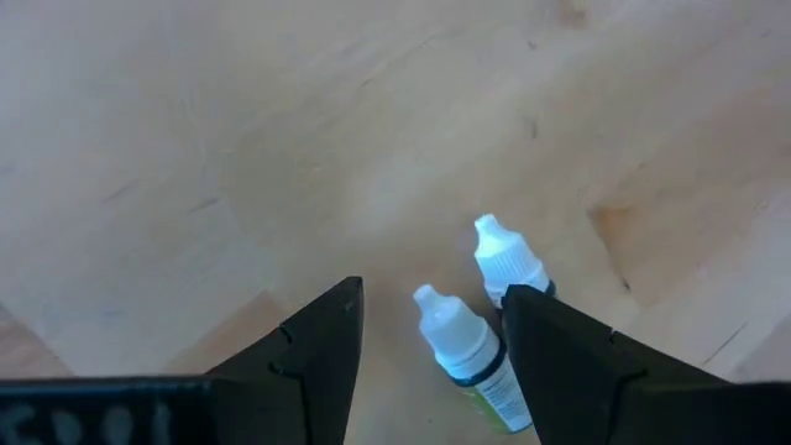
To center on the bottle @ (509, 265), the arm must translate right.
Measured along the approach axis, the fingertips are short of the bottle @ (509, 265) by 0.010m.
